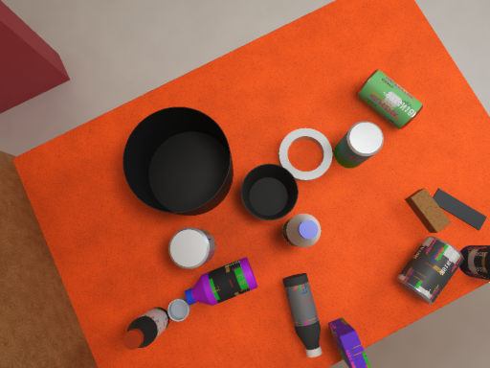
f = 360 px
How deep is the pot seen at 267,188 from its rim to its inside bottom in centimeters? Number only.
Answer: 7.7
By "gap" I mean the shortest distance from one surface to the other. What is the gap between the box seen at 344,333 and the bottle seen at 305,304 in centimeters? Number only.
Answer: 1.9
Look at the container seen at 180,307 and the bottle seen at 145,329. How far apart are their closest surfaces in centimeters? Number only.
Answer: 0.6
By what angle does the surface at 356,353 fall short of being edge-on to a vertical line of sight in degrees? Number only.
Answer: 90
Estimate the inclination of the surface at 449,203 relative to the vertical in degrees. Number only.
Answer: 90
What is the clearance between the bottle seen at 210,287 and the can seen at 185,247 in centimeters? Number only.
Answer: 1.7
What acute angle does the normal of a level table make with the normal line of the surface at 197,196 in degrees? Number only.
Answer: 0
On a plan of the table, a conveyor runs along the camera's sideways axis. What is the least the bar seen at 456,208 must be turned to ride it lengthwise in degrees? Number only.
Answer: 33
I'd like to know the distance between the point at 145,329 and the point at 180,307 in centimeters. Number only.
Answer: 12.5
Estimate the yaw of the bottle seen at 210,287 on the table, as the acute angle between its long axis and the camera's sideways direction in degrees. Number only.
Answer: 21
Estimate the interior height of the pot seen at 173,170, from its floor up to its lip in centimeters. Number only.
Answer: 13.8
